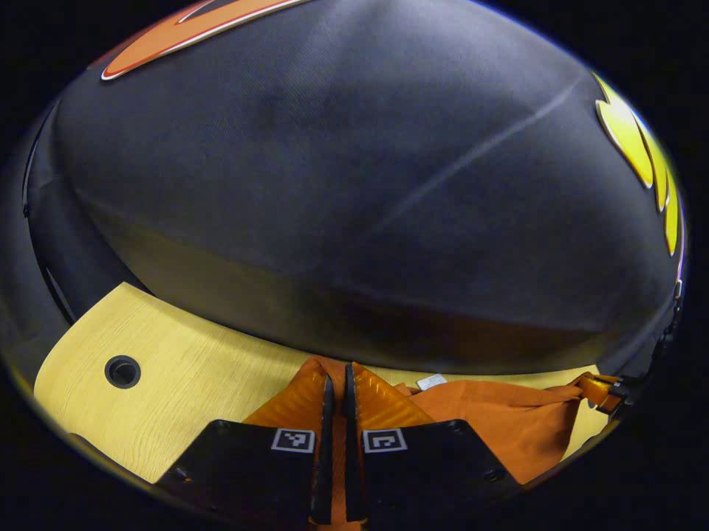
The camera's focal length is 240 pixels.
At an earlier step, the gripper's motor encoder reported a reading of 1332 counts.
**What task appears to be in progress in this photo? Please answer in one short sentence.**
Two grippers appear to be spreading or folding an orange cloth.

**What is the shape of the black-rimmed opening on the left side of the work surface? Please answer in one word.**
Round

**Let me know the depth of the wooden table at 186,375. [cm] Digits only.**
18.4

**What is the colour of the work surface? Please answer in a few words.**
Light yellowish wood tone

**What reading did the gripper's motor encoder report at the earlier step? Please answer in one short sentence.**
The motor encoder reported a reading of 1332 counts.

